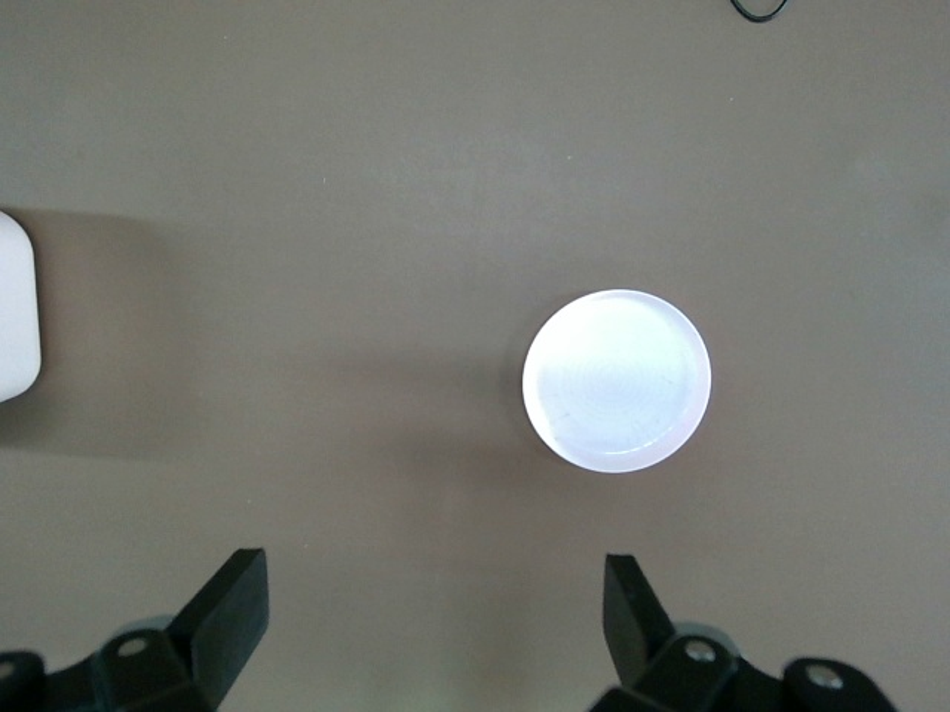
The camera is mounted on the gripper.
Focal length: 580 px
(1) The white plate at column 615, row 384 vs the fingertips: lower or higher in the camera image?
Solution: The white plate at column 615, row 384 is higher in the camera image.
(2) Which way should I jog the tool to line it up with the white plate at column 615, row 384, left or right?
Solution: right
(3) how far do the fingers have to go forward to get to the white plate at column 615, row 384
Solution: Roughly 41.4 cm ahead of the tips.
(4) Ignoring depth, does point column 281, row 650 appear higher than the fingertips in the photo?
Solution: No.
